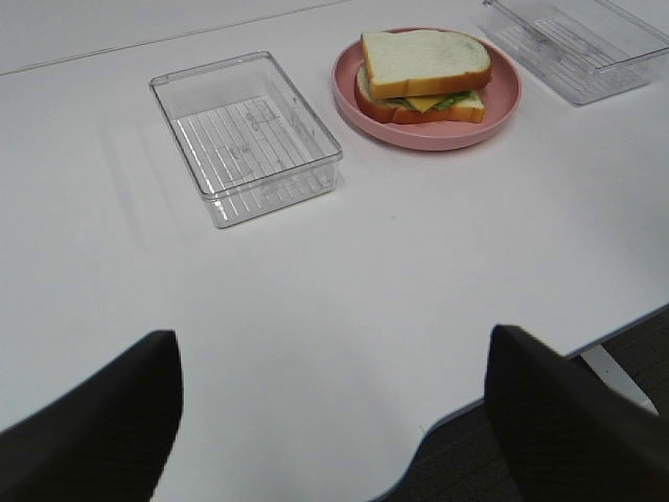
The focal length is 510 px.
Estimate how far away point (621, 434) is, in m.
0.075
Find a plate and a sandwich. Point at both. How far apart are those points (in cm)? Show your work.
Plate: at (500, 96), depth ≈ 58.2 cm
Sandwich: at (419, 75), depth ≈ 53.4 cm
Offset across the image ≈ 9.9 cm
Depth offset = 58.2 - 53.4 = 4.8 cm
Distance = √(offset across the image² + depth offset²) = √(9.9² + 4.8²) = 11.0 cm
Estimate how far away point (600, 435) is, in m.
0.076
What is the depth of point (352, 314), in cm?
41.3
